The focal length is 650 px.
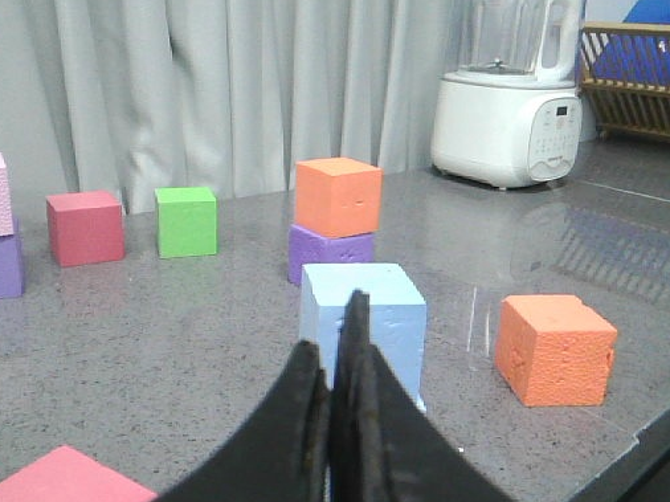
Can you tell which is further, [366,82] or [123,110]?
[366,82]

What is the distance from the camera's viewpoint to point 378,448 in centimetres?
8.3

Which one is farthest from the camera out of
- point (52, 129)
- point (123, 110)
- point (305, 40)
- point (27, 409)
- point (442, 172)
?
point (442, 172)

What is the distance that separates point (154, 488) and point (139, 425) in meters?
0.062

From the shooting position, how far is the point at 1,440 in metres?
0.404

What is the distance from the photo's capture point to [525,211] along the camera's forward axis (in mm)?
951

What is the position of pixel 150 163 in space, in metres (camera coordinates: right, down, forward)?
(-0.238, -0.113, 0.841)

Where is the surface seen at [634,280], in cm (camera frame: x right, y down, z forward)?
(32.7, 3.2, 70.9)

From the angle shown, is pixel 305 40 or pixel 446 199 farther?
pixel 446 199

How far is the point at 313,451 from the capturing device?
3.64 inches

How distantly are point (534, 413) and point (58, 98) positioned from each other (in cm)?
61.7

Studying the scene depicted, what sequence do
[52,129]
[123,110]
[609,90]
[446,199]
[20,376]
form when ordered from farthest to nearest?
[609,90], [446,199], [123,110], [52,129], [20,376]

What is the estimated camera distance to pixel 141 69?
2.610 feet

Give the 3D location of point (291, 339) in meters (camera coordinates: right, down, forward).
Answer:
(-0.036, 0.074, 0.540)

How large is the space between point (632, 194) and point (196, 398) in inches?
34.68

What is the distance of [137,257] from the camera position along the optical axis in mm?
697

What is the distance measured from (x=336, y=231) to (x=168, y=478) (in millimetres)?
288

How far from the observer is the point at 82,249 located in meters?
0.664

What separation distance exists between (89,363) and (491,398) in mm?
299

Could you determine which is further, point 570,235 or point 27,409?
point 570,235

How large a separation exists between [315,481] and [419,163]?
1.131 m

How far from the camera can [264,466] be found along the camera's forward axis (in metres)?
0.077

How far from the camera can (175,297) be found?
1.998 feet
